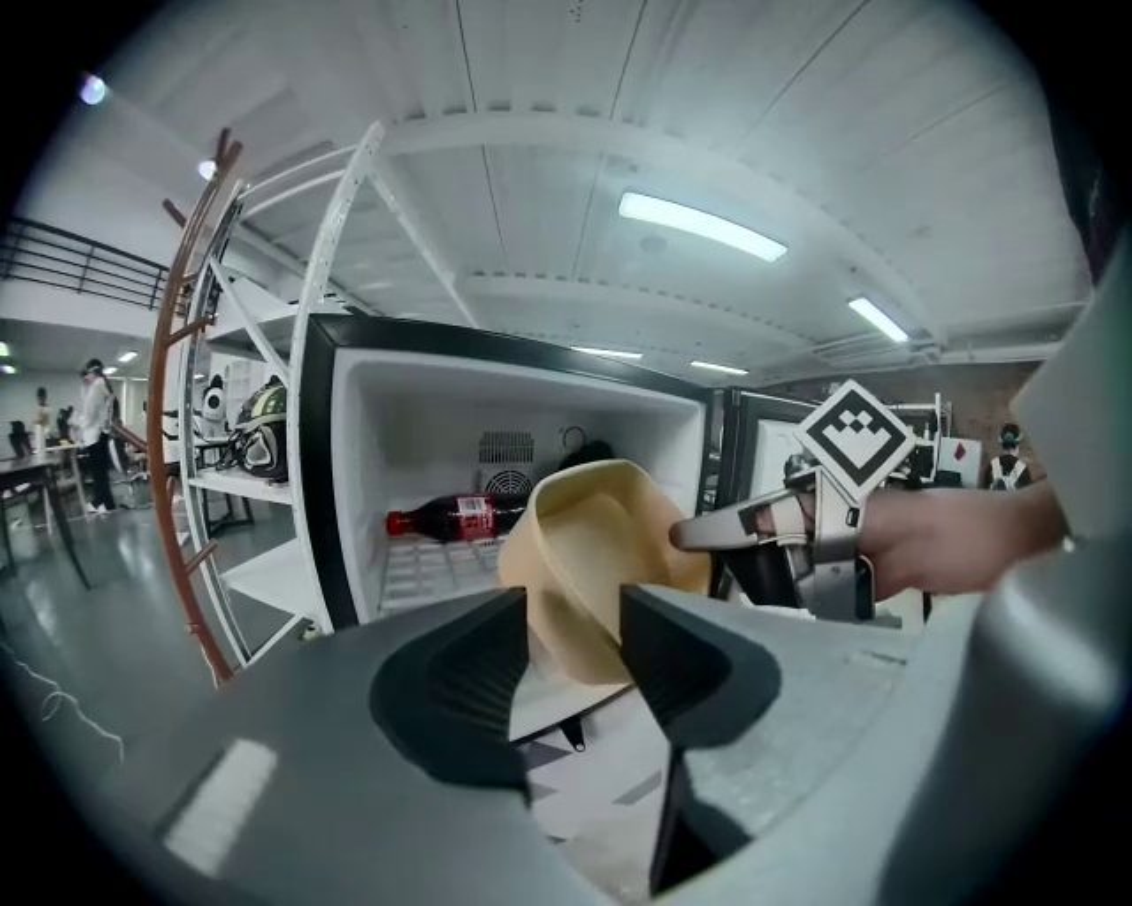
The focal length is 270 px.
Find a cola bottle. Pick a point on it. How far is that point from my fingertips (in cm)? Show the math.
Where the fingertips would meet: pixel (585, 577), depth ≈ 11.0 cm
Cola bottle: pixel (451, 519), depth ≈ 30.2 cm
Ahead = object depth − fingertip depth = 30.2 − 11.0 = 19.2 cm
Right of the fingertips ≈ -14.8 cm
Down from the fingertips ≈ 2.5 cm
Straight-line distance = √(ahead² + right² + down²) = √(19.2² + (-14.8)² + 2.5²) = 24.4 cm
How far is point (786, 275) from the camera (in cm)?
189.7
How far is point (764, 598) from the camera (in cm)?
16.2
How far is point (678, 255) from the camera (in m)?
2.060
